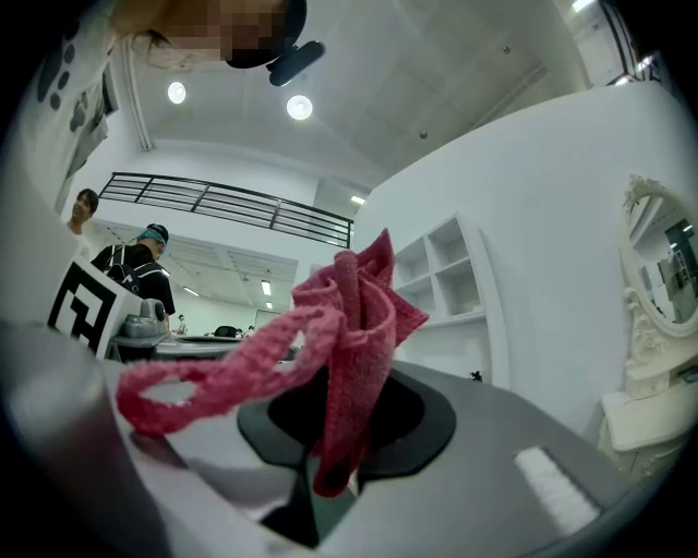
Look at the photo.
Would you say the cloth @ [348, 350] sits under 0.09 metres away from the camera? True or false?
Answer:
True
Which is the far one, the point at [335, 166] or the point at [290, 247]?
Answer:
The point at [335, 166]
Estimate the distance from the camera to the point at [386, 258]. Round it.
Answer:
0.1 metres
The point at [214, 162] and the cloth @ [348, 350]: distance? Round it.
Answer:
5.1 metres
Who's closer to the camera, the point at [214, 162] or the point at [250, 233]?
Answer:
The point at [250, 233]
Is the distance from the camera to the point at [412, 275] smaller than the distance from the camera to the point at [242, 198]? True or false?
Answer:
True
